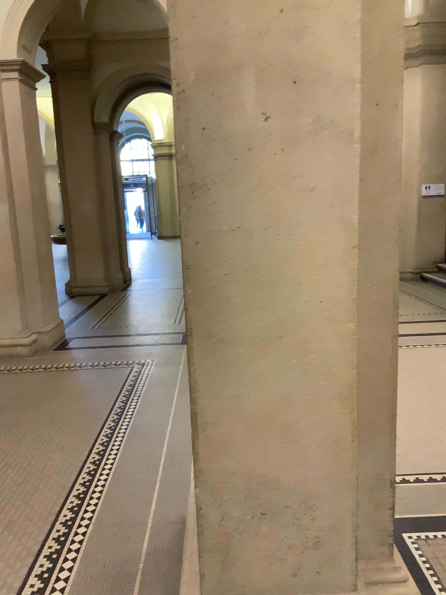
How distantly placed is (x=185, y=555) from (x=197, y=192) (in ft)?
4.05

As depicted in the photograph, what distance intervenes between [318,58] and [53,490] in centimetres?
265

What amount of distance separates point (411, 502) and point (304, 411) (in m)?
1.46

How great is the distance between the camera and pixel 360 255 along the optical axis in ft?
5.34

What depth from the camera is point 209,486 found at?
1635mm

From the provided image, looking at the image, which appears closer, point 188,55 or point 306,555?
point 188,55

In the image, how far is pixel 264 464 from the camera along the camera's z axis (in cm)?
162

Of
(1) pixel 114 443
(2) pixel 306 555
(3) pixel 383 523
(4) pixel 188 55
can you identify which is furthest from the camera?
(1) pixel 114 443

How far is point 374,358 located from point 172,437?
2108 mm

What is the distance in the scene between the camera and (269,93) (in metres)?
1.41

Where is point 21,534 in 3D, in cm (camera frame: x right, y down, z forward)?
(-101, 122, 248)

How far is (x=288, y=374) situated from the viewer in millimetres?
1565

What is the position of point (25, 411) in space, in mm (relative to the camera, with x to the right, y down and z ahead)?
(-1592, 975, 4012)

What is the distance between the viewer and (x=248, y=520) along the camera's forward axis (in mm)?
1655

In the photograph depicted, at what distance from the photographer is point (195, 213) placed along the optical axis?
1473 mm

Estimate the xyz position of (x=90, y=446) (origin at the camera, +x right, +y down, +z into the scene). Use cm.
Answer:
(-90, 106, 338)

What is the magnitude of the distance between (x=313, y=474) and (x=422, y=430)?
2104mm

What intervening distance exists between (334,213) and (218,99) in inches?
18.6

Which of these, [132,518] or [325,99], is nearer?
[325,99]

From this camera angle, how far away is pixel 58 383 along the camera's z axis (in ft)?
15.3

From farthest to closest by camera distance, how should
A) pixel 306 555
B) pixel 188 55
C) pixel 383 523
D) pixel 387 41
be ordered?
pixel 383 523 → pixel 306 555 → pixel 387 41 → pixel 188 55

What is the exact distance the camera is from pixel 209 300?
4.98 ft

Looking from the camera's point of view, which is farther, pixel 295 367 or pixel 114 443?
pixel 114 443
